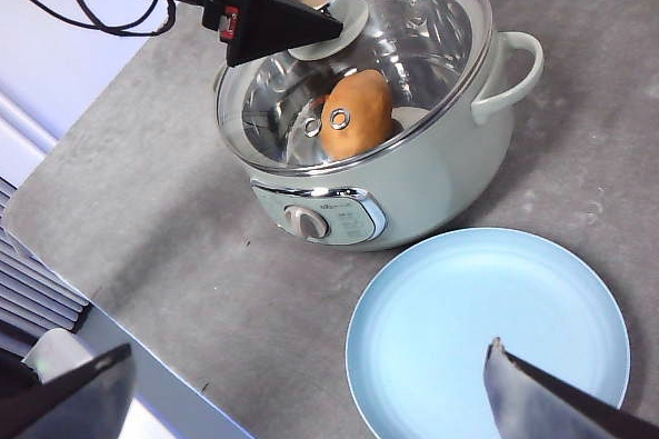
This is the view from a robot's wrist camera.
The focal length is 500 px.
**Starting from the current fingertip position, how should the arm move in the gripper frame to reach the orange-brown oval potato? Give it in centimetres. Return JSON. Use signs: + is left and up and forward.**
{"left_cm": -3.7, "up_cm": 3.6, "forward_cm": 32.8}

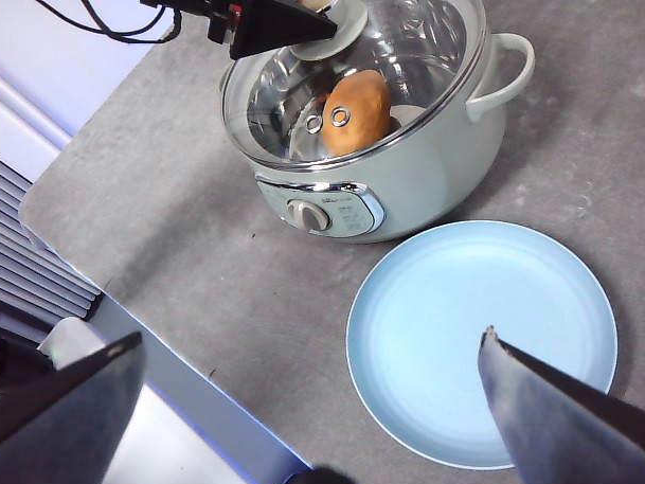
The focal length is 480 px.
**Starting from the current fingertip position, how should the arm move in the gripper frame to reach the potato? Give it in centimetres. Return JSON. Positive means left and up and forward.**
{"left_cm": -3.8, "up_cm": 3.7, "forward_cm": 32.8}

